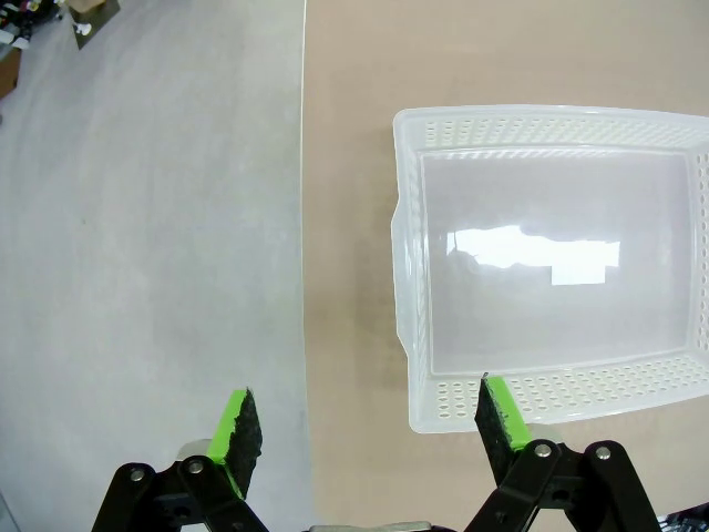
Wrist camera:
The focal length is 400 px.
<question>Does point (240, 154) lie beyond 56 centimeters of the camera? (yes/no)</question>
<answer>Yes.</answer>
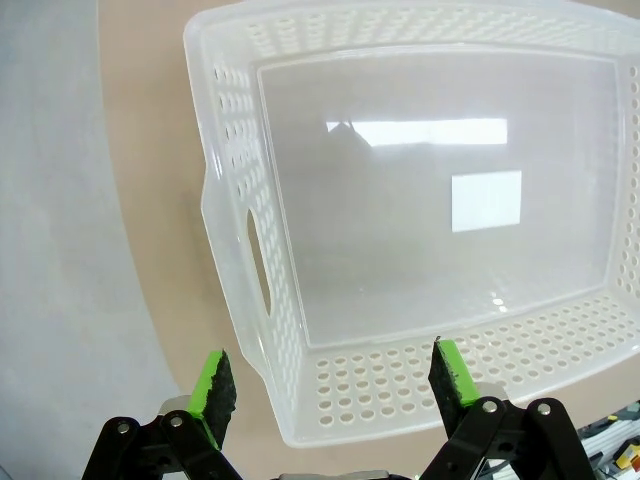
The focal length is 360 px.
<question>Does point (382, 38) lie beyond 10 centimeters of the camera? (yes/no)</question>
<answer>Yes.</answer>
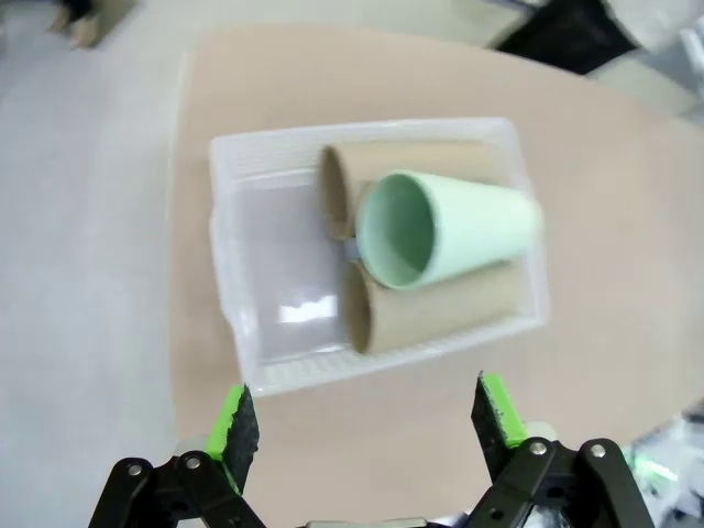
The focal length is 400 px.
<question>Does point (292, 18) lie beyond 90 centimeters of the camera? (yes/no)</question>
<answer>Yes.</answer>
